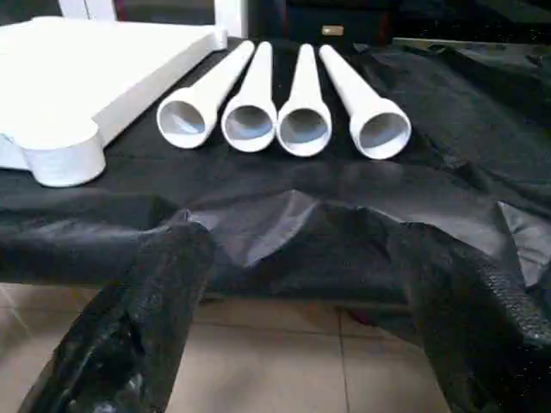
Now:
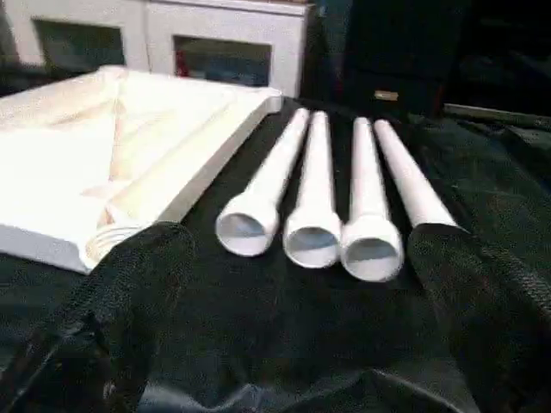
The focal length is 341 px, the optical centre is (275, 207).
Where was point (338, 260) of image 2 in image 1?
[274, 138]
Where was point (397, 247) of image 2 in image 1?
[326, 117]
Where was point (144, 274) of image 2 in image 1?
on the gripper
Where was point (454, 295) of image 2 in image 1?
on the gripper
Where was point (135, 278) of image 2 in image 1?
on the gripper
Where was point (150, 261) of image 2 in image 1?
on the gripper
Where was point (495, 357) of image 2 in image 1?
on the gripper
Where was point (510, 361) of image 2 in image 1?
on the gripper
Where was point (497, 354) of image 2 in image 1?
on the gripper
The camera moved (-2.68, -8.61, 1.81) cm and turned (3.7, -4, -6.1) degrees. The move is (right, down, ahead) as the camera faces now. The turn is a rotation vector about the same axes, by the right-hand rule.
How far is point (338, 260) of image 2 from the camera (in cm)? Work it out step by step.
Match in image 1: (274, 138)
Lens distortion: small
Without the rotation = (274, 138) rotated by (-3.7, 4, 6.1) degrees = (304, 162)
Disparity in y = 162 - 260 = -98 px
Pixels from centre = 162 - 207 = -45 px
Depth = (focal length · move down - pixels from centre · move ahead) / disparity = (341 · (-8.61) - (-45) · 1.81) / (-98) = (-2936.01 - (-81.45)) / (-98) = -2854.56 / (-98) = 29.1 cm
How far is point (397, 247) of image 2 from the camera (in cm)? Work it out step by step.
Match in image 1: (326, 117)
Lens distortion: small
Without the rotation = (326, 117) rotated by (-3.7, 4, 6.1) degrees = (358, 146)
Disparity in y = 146 - 247 = -101 px
Pixels from centre = 146 - 207 = -61 px
Depth = (focal length · move down - pixels from centre · move ahead) / disparity = (341 · (-8.61) - (-61) · 1.81) / (-101) = (-2936.01 - (-110.41)) / (-101) = -2825.6 / (-101) = 28.0 cm
